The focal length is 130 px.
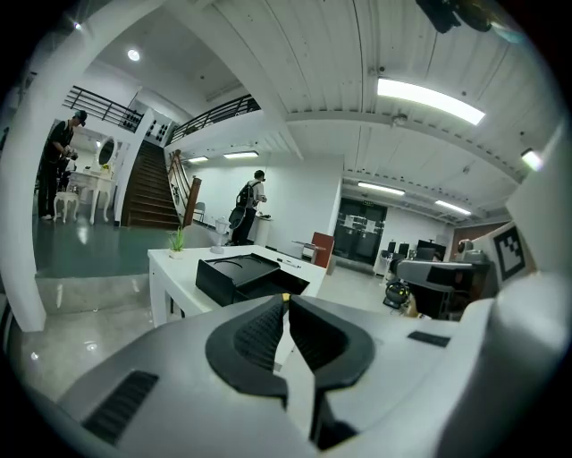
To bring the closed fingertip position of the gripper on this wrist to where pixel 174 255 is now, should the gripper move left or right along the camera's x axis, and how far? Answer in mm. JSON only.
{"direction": "left", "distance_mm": 431}

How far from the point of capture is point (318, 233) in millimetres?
2847

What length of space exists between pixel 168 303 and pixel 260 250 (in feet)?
3.319

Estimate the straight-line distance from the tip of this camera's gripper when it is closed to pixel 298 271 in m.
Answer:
0.644

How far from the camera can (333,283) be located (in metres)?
2.895

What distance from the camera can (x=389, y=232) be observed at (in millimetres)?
4058

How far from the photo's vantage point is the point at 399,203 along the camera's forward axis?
149.83 inches

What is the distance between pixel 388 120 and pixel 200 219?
5420 mm

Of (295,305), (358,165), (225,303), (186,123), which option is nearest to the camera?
(295,305)

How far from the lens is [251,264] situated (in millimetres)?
444

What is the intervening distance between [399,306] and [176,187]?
6.094 metres

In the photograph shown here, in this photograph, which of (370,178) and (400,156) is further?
(370,178)

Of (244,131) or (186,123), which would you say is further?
(186,123)

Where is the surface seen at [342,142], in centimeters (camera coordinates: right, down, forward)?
(115.9, -175.3, 234.3)

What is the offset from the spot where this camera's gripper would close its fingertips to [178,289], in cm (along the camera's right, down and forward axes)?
(-29.6, 10.9, 18.0)

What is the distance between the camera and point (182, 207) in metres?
3.040

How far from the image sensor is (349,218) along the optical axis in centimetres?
452.3

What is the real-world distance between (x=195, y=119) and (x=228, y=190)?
3.037 metres

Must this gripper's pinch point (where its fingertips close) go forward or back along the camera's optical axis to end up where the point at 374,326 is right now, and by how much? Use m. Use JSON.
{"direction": "back", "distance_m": 0.059}

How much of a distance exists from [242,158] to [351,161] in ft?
10.197

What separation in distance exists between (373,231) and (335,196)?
2549 millimetres

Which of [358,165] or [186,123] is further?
[186,123]

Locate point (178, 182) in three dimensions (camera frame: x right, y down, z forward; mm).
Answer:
(-3072, -1327, 3167)

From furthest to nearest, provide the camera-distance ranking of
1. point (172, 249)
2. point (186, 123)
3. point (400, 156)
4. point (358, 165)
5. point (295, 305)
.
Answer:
point (186, 123), point (358, 165), point (400, 156), point (172, 249), point (295, 305)

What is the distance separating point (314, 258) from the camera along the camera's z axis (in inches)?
103.98

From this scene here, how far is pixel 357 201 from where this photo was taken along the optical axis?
4.449m

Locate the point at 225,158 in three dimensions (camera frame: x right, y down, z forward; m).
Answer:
(-2.005, -2.363, 4.017)
